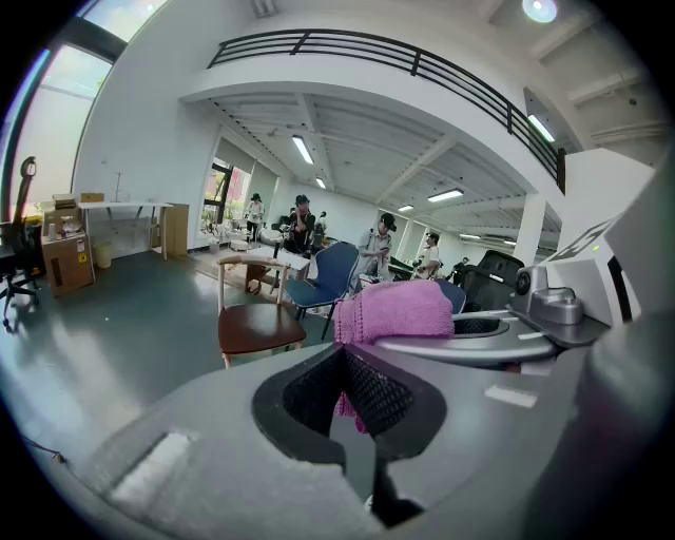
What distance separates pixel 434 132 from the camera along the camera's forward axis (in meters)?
1.555

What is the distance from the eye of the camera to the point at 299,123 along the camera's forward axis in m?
2.211

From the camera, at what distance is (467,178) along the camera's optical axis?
222.0 cm

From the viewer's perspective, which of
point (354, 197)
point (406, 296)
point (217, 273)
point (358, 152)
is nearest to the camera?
point (406, 296)

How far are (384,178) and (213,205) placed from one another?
4350mm

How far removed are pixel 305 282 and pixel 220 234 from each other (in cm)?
342.0

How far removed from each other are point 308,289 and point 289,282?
0.554ft

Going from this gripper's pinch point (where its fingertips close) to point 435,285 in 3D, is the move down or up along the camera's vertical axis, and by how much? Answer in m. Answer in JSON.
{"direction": "up", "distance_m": 0.038}

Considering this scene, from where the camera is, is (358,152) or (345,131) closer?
(345,131)

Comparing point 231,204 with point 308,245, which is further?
point 231,204

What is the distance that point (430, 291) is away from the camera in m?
0.118

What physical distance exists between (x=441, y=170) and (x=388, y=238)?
1.976 m

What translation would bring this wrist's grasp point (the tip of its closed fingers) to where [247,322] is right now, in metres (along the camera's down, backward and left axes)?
(0.207, -0.574, 0.448)

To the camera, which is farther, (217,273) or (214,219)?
(214,219)

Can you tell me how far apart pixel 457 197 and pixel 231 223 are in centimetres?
592.4

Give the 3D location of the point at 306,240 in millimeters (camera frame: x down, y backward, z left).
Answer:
(-393, -2275, 475)

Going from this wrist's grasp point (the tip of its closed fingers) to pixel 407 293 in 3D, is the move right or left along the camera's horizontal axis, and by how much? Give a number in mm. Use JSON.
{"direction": "right", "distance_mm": 45}

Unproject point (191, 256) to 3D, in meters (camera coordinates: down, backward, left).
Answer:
(-0.201, -2.266, 2.651)

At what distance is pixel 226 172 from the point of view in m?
3.073

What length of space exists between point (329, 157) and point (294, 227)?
258.6 cm

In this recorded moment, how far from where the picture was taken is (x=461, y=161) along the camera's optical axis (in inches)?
73.79

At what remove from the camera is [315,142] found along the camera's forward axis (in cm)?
280.7

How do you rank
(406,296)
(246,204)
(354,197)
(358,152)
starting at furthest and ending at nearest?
(354,197) → (246,204) → (358,152) → (406,296)

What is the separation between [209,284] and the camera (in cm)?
149.0

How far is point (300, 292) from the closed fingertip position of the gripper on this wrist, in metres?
1.061

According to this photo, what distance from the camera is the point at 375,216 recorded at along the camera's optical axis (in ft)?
17.800

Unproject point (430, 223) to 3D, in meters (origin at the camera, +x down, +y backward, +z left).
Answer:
(-1.599, -5.117, -3.256)
